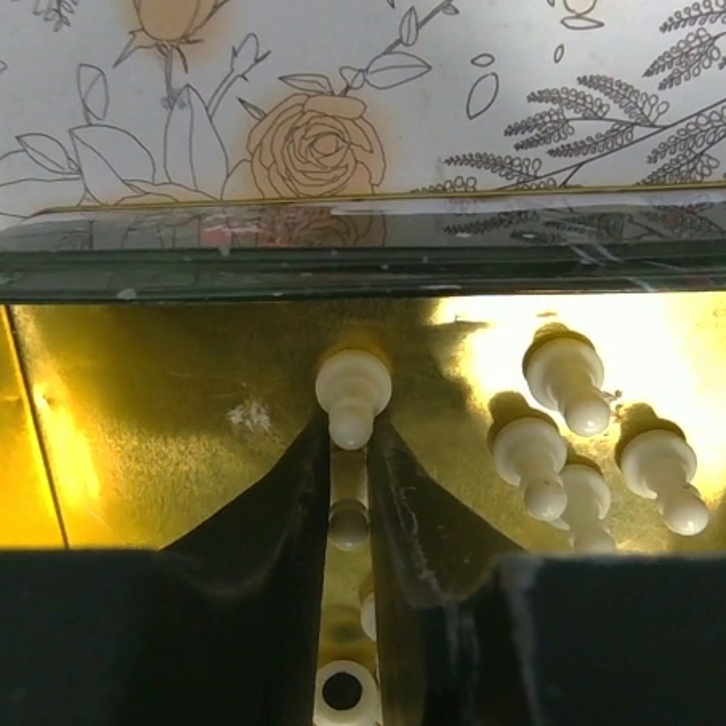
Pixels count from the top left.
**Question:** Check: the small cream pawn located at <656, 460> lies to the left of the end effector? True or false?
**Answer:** false

